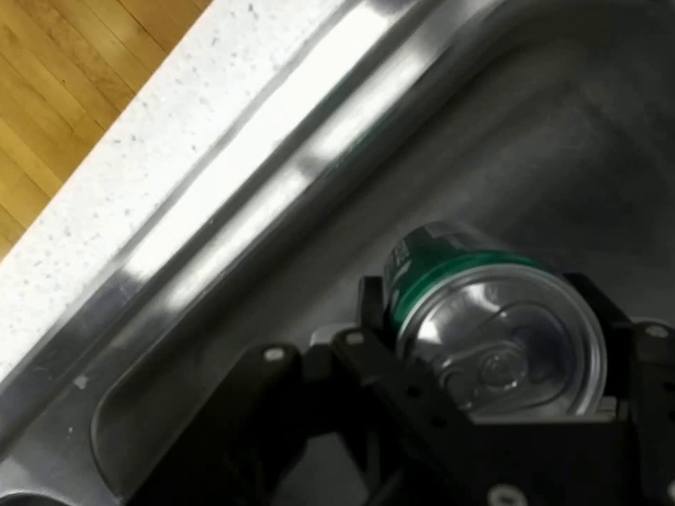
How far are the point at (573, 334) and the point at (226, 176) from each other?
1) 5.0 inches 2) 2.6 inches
1
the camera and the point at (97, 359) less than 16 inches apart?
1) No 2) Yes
2
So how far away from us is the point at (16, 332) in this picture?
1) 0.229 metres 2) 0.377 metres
1
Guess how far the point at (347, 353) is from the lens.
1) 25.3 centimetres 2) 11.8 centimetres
2
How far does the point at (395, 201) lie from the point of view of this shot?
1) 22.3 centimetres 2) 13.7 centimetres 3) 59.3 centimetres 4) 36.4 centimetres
1
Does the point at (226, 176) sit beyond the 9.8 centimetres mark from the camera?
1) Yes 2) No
1
